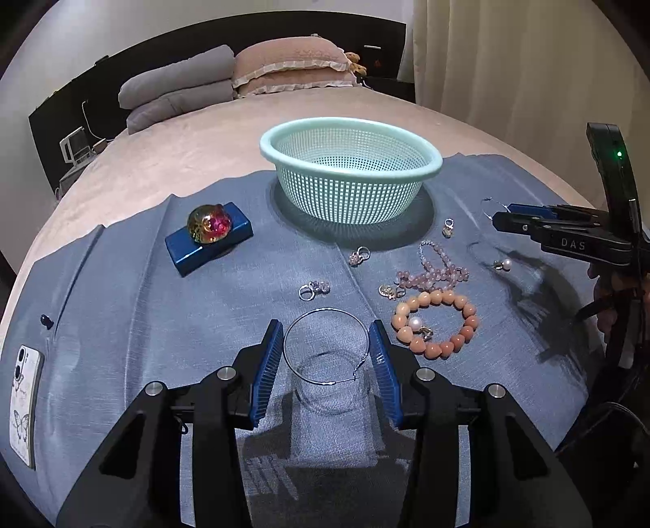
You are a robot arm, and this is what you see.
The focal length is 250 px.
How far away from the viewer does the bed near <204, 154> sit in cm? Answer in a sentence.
I'd say 43.2 cm.

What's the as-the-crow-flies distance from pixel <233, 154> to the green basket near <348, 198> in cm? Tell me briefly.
About 30.2 cm.

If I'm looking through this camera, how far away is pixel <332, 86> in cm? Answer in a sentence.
I'd estimate 111.5 cm.

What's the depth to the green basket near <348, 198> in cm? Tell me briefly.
21.7 cm or so.

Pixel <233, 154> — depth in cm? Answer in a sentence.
It's 40.7 cm away.

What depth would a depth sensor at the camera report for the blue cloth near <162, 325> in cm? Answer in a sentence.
It's roughly 17.7 cm from the lens.

